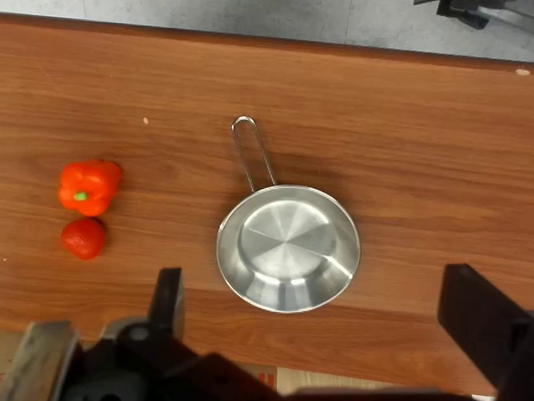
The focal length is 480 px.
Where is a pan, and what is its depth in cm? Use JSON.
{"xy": [287, 248], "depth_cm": 47.0}
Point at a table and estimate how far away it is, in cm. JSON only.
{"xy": [430, 161], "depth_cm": 42.7}
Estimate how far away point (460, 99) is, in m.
0.403
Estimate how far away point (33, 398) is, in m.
0.091
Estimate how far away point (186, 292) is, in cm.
51.0
